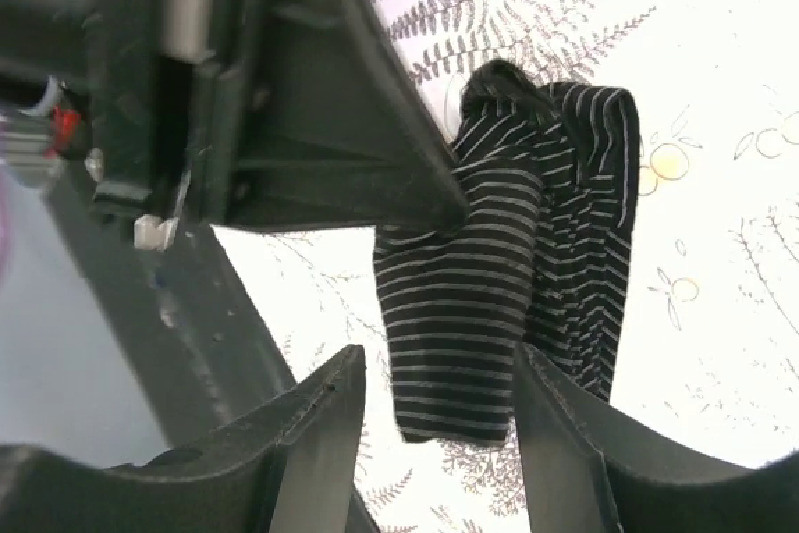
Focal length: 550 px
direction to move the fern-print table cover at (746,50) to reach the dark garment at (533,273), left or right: left
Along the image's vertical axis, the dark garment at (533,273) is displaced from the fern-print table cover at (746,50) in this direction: down.
